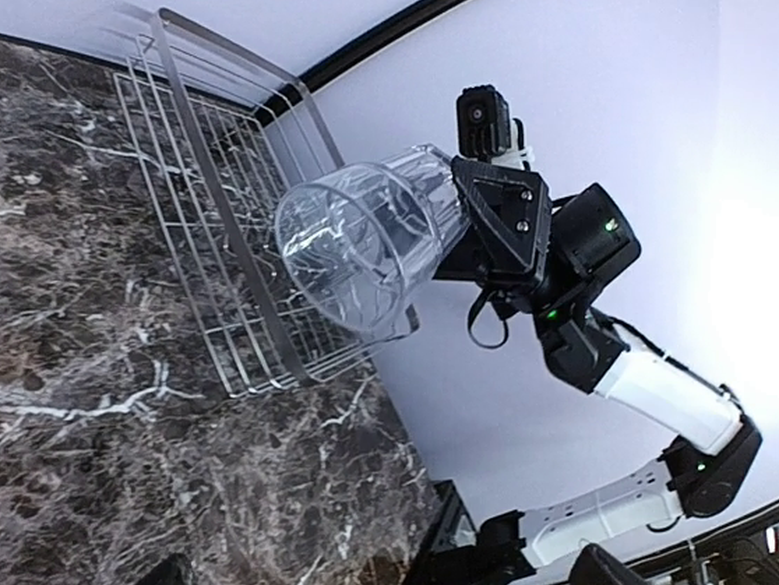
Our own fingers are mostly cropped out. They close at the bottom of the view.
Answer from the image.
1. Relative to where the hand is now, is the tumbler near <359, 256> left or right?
The answer is left.
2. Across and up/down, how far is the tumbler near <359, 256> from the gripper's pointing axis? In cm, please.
Move 1.1 cm to the left and 2.5 cm up.
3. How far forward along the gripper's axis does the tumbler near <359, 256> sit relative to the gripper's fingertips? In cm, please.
About 15.9 cm, forward only.
